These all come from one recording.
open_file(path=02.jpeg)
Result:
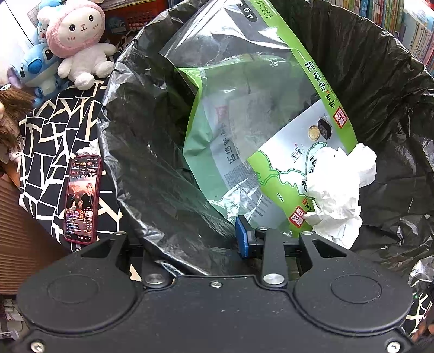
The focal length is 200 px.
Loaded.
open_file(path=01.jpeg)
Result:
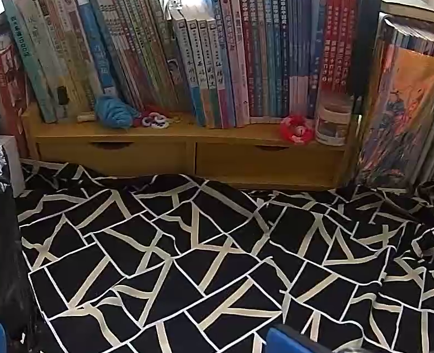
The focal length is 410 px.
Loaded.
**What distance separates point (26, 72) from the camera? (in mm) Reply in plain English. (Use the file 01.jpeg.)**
571 mm, roughly.

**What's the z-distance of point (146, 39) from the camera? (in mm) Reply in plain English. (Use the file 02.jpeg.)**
Estimated at 125 mm.

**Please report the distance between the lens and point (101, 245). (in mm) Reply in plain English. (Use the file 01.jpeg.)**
Approximately 518 mm.

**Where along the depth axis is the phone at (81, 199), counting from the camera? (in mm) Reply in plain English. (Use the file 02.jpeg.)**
Maybe 309 mm.

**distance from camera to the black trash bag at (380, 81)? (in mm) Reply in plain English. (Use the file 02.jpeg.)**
The camera is 157 mm from the black trash bag at (380, 81).

